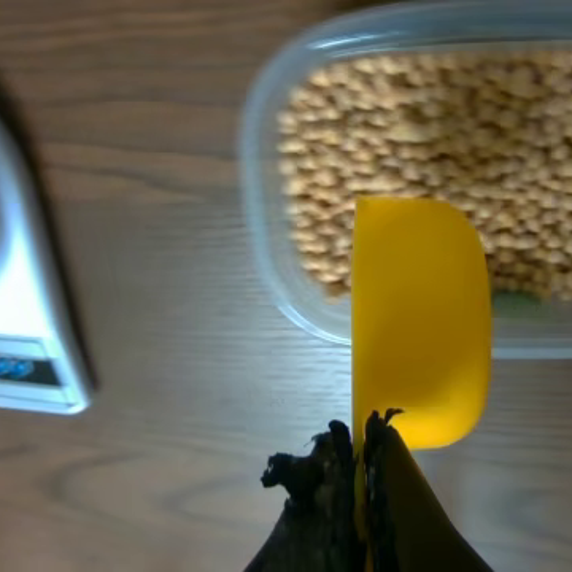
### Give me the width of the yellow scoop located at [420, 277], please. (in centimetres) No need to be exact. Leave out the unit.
3

